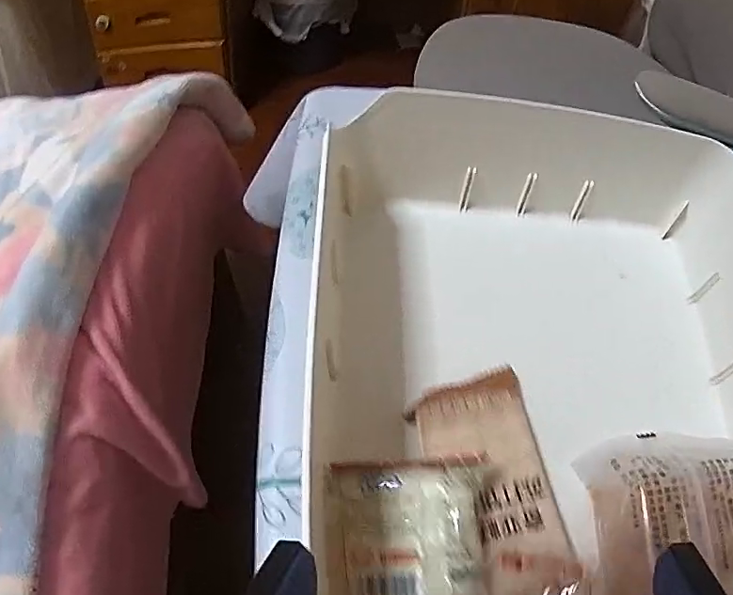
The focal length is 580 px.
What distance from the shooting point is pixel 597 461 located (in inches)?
10.00

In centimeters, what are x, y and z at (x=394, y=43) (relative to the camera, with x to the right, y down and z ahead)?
(5.1, -72.9, 155.2)

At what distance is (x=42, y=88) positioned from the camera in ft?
3.694

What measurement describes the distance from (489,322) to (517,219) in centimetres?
8.3

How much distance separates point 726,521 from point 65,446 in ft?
1.499

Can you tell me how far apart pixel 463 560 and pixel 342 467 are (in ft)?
0.229

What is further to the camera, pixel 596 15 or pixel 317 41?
pixel 317 41

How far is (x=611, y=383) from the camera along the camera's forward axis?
304 millimetres

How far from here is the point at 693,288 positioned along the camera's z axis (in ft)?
1.114

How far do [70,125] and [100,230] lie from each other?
18.5 cm

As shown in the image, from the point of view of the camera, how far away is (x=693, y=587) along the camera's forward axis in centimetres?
8.0

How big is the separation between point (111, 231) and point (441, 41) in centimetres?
56.7

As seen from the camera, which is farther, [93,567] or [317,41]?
[317,41]

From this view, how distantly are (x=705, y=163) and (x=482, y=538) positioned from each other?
262 mm

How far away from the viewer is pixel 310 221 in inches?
14.07

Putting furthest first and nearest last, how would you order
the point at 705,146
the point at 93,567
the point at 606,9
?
the point at 606,9 → the point at 93,567 → the point at 705,146

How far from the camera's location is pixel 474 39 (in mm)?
830

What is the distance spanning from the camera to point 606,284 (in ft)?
1.118

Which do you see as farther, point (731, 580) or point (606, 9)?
point (606, 9)

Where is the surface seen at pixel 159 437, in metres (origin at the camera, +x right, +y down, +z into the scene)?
(-0.195, 0.120, 0.504)

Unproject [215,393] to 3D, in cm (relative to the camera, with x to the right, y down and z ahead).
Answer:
(-19.3, 11.4, 70.9)

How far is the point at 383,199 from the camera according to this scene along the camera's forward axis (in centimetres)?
36.0

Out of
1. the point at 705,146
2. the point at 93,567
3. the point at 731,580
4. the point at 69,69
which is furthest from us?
the point at 69,69
